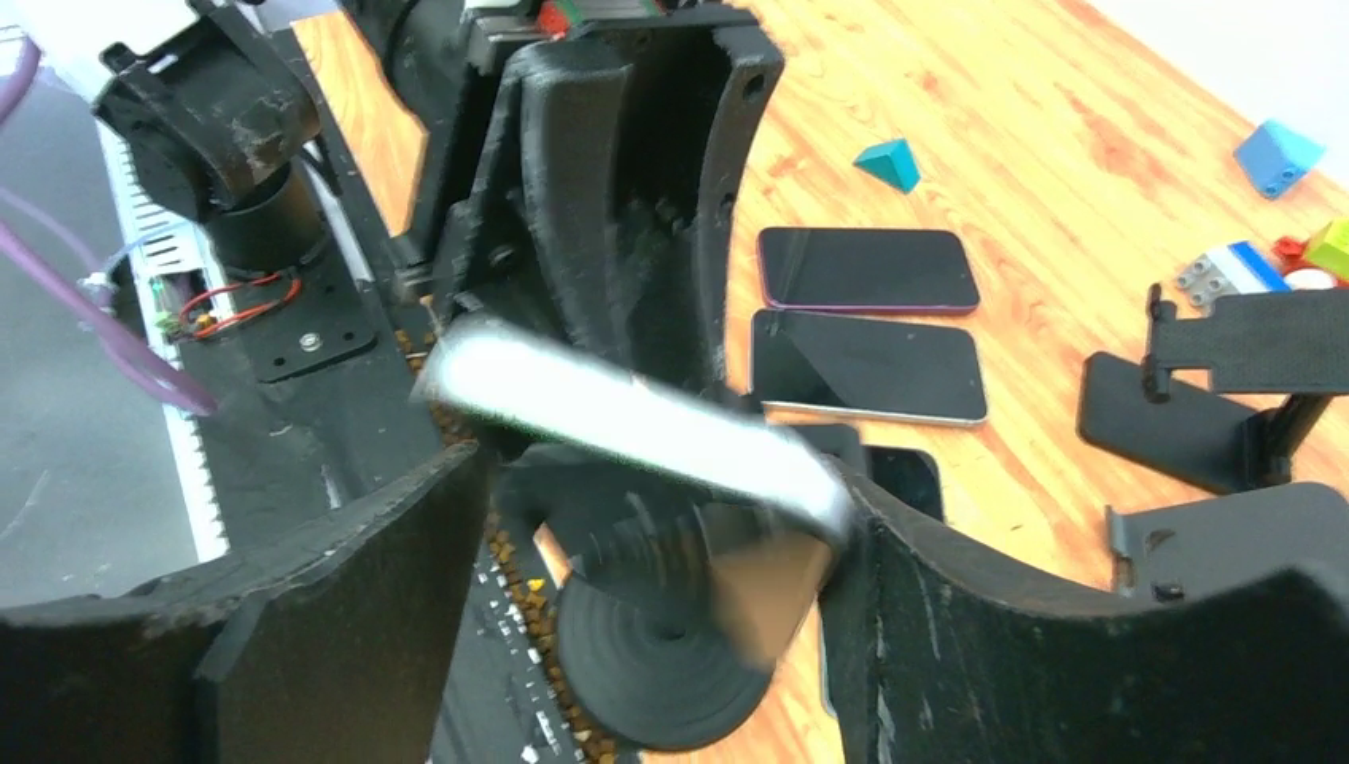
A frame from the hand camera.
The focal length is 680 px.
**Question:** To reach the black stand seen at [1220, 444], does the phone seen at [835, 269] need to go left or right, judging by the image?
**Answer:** right

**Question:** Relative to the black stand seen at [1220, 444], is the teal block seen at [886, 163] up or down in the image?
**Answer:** up

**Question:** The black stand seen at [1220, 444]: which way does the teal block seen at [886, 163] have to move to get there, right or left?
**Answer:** right

